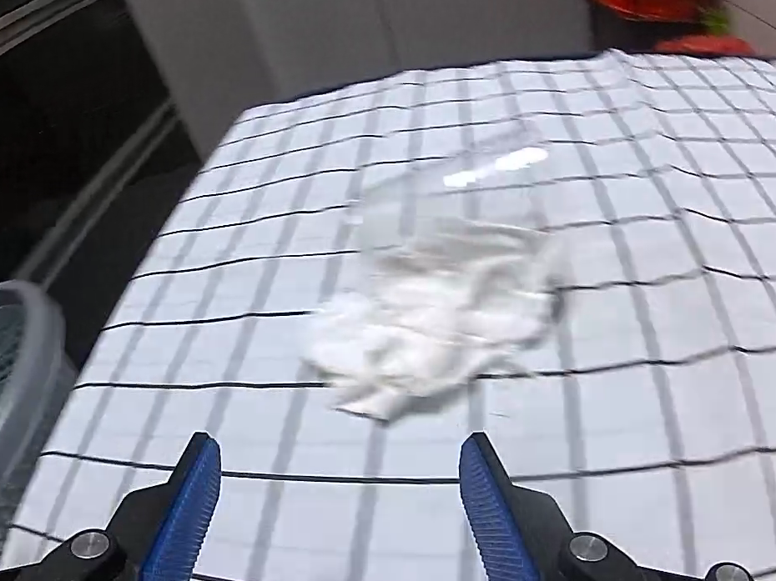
Centring the black grid horizontally in the photo means moving it to the left.
If the robot picked up the white tissue, it would carry it to the black grid by moving it to the right in the frame.
